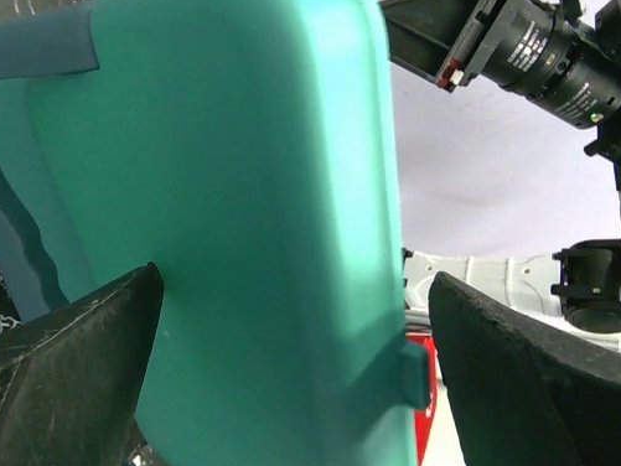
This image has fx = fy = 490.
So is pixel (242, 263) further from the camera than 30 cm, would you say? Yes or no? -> no
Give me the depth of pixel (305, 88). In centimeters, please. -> 9.8 cm
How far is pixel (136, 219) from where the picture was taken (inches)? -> 5.9 in
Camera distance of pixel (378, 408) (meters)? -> 0.127 m
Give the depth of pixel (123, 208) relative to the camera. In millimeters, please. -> 153 mm
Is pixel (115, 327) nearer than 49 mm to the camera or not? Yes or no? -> no
